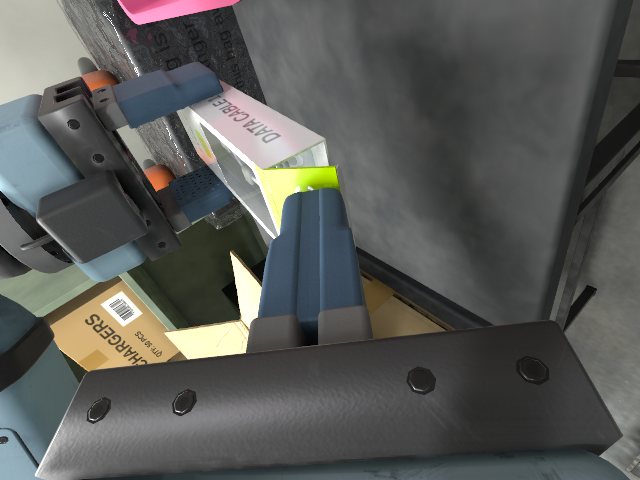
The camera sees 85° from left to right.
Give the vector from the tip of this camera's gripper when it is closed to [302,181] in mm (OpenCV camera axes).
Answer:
(-7, -16, -11)

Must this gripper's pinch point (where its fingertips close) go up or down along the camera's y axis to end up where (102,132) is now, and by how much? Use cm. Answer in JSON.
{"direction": "up", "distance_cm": 4.7}

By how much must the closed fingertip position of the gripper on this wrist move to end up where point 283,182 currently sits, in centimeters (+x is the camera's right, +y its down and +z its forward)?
(-1.4, -1.6, -0.8)

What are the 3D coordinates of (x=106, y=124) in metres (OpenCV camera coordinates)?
(-0.103, -0.056, 0.168)

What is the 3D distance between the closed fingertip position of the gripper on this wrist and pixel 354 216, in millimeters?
333

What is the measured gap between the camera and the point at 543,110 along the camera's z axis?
0.675ft

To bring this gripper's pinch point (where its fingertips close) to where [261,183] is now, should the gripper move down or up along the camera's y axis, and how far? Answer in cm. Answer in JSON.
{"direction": "up", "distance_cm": 1.8}

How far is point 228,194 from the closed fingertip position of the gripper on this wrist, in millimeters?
112

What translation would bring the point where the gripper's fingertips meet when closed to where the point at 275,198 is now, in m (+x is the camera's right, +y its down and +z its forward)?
(-0.017, -0.012, -0.002)

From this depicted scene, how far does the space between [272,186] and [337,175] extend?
0.025 m

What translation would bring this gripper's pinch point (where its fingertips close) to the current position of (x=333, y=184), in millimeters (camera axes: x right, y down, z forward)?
(4, -15, -13)

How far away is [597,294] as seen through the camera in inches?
42.45

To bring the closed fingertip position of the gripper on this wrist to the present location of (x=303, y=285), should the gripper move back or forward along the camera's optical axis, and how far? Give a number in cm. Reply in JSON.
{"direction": "back", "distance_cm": 4.3}

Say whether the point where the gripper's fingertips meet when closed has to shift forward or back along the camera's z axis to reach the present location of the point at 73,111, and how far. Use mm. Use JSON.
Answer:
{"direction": "forward", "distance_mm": 24}

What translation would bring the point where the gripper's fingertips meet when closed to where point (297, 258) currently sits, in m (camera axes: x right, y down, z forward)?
(-0.007, 0.009, -0.036)

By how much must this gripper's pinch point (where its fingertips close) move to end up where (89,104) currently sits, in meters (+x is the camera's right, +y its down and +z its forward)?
(-0.109, -0.060, 0.032)

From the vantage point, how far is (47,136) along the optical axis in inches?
6.15

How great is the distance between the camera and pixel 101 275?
0.202 m
